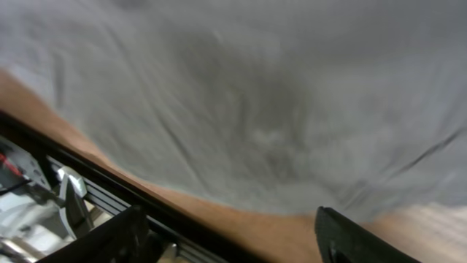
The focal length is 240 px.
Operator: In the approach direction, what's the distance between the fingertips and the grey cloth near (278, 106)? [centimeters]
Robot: Counting only the direction the gripper points, the grey cloth near (278, 106) is ahead of the jaw tips by 4.3 cm.
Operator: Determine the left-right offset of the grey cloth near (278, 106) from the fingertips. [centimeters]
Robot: The side-to-side move that centers the gripper on the grey cloth near (278, 106) is 2.4 cm right.
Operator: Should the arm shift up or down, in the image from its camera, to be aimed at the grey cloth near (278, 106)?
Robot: In the gripper's camera frame, the direction toward the grey cloth near (278, 106) is up.
